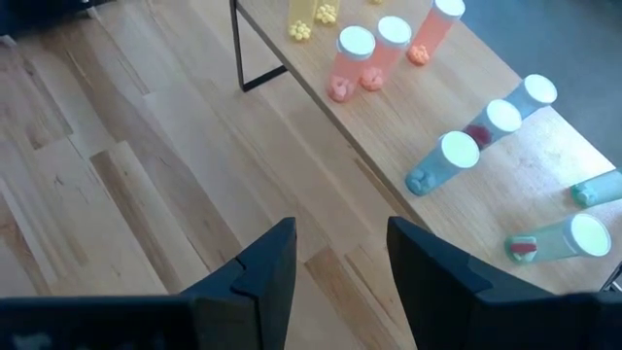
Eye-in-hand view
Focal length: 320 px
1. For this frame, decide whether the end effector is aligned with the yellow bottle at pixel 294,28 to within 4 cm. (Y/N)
N
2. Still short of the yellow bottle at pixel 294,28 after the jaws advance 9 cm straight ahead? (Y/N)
Y
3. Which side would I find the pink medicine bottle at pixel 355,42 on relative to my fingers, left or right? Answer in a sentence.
I'd say right.
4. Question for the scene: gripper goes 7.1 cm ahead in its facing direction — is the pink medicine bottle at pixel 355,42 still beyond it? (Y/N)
Y
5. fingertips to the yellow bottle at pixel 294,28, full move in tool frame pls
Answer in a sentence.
It's 3.2 cm to the left, 8.0 cm up and 22.3 cm forward in the gripper's frame.
